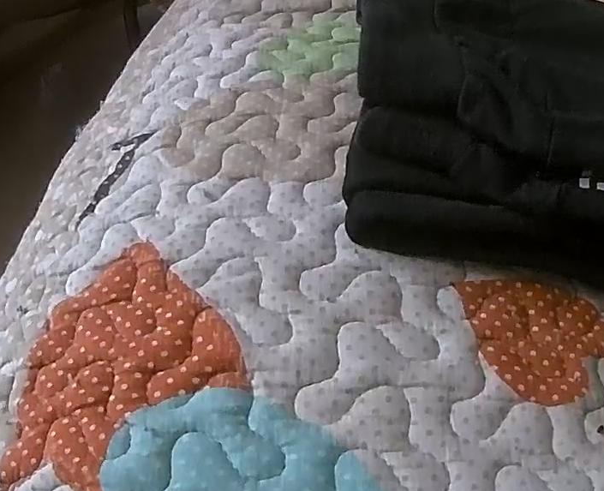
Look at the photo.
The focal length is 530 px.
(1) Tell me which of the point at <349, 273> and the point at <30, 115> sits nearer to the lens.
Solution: the point at <349, 273>
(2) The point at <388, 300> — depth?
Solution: about 17.5 cm
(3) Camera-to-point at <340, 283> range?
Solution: about 17.9 cm
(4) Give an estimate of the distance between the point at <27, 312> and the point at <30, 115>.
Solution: about 87.0 cm
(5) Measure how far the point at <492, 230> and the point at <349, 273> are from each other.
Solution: about 5.1 cm
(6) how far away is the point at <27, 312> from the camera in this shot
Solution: about 19.4 cm
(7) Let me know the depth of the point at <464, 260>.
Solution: about 18.7 cm
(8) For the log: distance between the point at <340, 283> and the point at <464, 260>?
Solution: about 4.8 cm
